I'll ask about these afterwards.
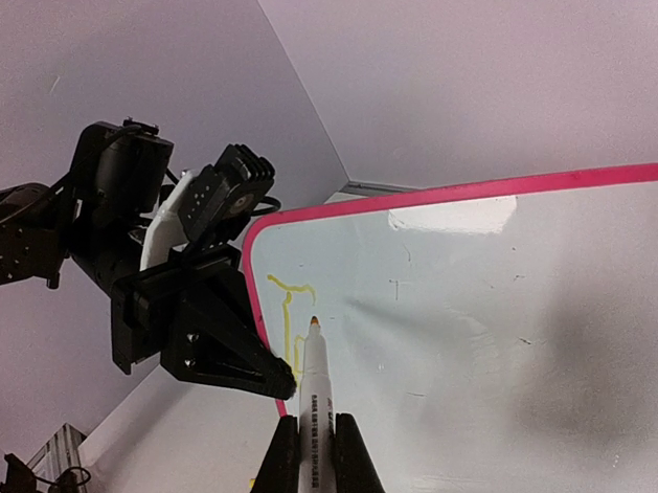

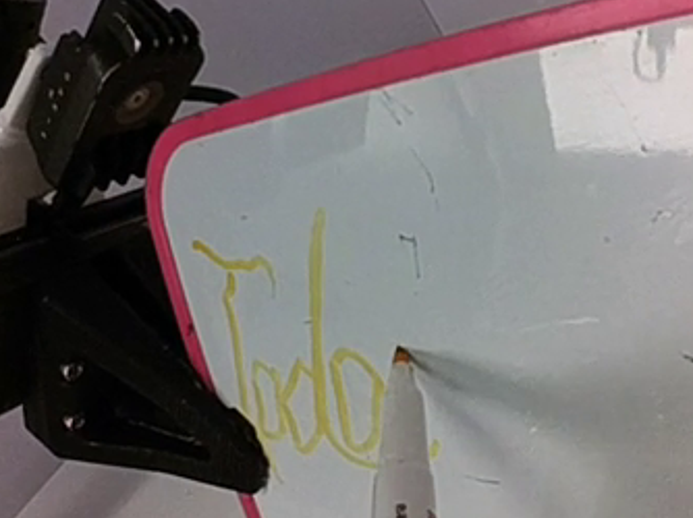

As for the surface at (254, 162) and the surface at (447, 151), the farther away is the surface at (254, 162).
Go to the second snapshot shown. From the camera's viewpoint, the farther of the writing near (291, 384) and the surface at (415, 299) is the writing near (291, 384).
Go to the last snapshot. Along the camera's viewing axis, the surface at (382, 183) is 0.133 m out.
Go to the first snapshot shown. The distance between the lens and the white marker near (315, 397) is 0.104 m.
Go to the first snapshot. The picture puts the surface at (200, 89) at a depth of 0.533 m.
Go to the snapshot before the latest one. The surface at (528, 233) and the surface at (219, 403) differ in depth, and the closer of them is the surface at (528, 233).
